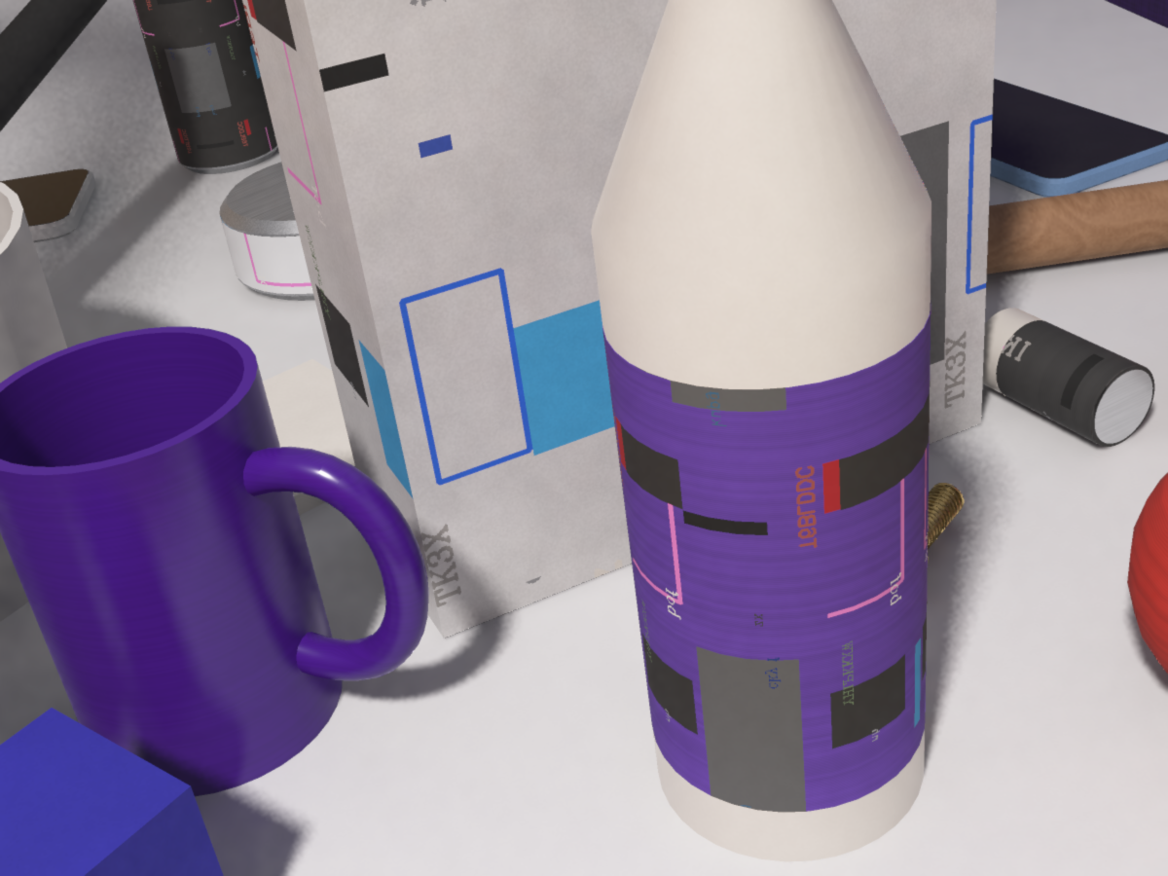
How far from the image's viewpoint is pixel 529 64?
315 millimetres

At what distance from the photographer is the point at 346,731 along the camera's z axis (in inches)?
13.79

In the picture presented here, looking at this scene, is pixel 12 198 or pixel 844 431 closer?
pixel 844 431

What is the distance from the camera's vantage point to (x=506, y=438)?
1.170 feet

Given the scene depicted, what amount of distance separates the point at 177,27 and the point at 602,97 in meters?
0.413

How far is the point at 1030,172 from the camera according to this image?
1.885 ft

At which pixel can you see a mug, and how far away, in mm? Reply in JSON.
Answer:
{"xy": [188, 553], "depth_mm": 305}

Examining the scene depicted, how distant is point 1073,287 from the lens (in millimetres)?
503

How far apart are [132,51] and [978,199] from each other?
714 mm

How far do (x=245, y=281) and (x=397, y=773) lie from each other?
0.298m

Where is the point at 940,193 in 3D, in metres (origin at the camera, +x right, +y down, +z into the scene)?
(0.098, -0.067, 0.386)

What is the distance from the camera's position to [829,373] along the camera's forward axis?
23.8 cm

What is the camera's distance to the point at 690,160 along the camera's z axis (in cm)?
22.9

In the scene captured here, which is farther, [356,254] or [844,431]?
[356,254]

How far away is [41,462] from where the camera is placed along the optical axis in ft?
1.110

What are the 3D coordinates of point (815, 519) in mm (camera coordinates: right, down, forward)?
(42, 15, 253)

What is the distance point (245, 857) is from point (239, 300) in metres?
0.308

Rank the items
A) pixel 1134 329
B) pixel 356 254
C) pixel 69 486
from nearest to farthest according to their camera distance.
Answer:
1. pixel 69 486
2. pixel 356 254
3. pixel 1134 329
